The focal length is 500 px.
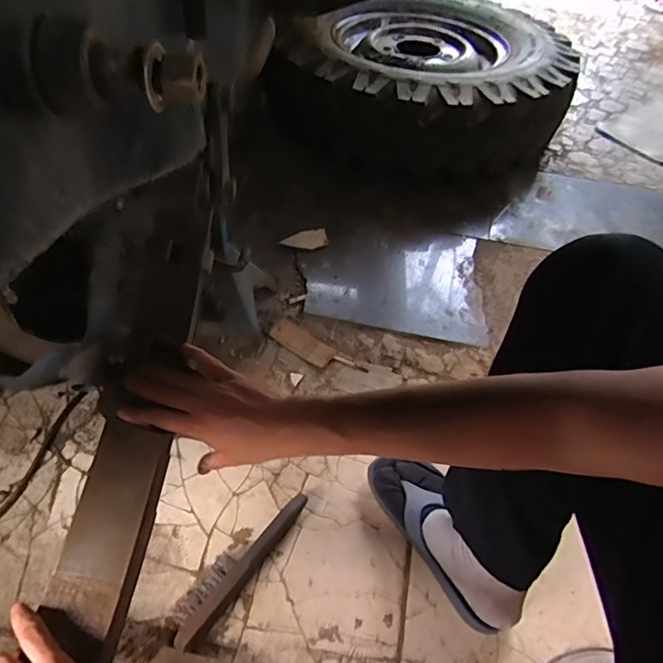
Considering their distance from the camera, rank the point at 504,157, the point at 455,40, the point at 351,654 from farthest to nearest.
the point at 455,40
the point at 504,157
the point at 351,654

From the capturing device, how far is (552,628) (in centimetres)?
60.9

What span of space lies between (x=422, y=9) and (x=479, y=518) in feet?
4.317

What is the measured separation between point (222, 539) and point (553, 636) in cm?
42.3

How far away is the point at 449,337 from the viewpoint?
0.901 meters

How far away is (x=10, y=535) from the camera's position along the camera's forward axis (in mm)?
632

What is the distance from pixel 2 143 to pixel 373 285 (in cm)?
79.8

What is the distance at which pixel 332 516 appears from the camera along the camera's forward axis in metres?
0.694

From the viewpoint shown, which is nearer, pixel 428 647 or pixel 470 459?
pixel 470 459

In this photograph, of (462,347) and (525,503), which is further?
(462,347)

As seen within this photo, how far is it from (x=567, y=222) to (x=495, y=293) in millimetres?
277

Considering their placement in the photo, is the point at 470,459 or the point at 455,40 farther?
the point at 455,40

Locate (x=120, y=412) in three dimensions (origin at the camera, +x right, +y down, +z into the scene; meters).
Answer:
(-0.207, 0.080, 0.477)

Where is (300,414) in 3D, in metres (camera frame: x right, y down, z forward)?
(-0.028, 0.073, 0.438)

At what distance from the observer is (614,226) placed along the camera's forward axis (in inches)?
45.52

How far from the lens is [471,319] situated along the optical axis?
3.066ft

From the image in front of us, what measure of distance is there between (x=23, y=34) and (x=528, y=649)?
28.70 inches

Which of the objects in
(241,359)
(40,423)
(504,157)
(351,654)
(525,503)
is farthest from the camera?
(504,157)

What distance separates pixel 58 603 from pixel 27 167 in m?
0.347

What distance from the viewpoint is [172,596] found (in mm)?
613

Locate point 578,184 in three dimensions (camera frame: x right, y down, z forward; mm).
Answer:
(551, -327, 1171)

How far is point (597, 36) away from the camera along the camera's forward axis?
1.490 m

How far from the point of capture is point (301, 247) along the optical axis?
1.017m
